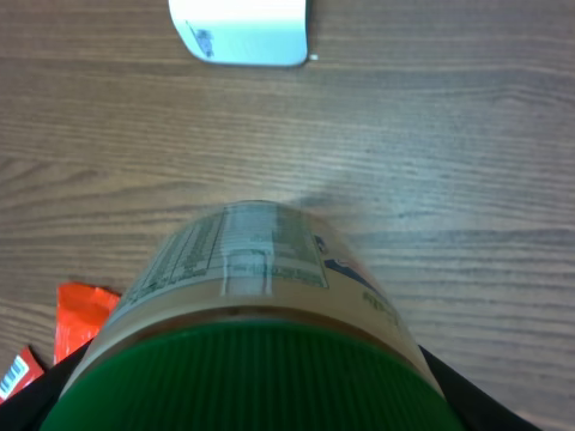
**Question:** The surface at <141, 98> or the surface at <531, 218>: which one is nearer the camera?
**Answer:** The surface at <531, 218>

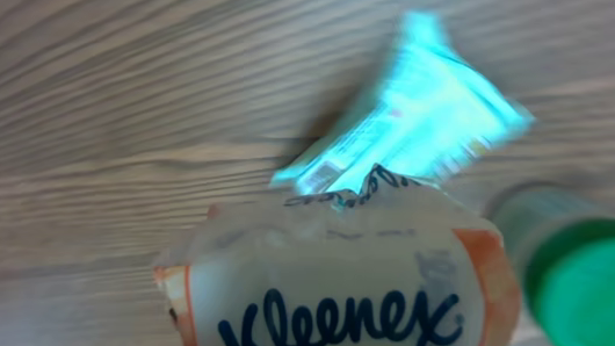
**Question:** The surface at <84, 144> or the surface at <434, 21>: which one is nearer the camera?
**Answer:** The surface at <434, 21>

